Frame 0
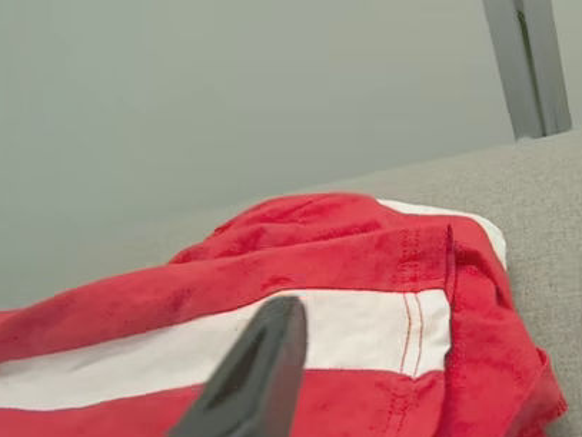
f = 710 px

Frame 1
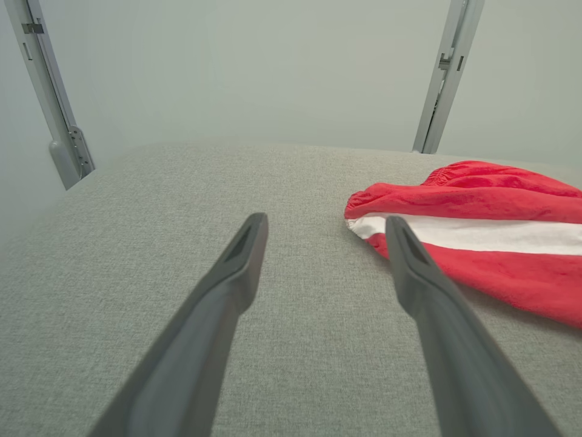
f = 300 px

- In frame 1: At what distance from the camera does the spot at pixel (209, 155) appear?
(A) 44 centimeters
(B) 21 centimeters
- (A) 44 centimeters
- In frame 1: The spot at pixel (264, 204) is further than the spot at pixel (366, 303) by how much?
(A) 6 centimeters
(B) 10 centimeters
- (B) 10 centimeters
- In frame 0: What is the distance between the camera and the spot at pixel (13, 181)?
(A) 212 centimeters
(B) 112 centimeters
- (B) 112 centimeters
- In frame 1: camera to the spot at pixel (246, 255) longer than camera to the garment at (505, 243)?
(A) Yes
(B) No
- (B) No
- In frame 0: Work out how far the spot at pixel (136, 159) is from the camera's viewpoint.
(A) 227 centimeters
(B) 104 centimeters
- (B) 104 centimeters
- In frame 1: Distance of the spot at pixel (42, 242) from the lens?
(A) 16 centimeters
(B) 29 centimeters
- (B) 29 centimeters
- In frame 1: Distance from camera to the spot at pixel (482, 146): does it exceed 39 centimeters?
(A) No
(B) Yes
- (B) Yes
